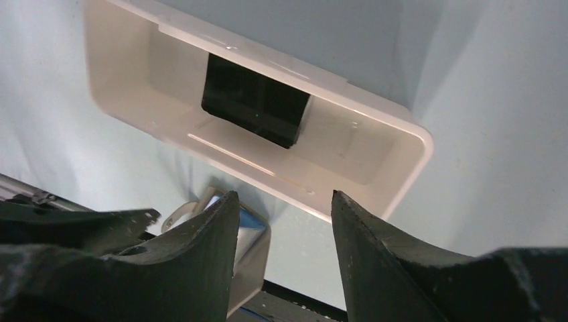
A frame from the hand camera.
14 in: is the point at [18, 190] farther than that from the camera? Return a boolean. True
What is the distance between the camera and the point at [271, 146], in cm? 27.6 cm
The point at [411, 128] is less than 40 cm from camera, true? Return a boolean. True
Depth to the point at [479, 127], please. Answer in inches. 8.6 in
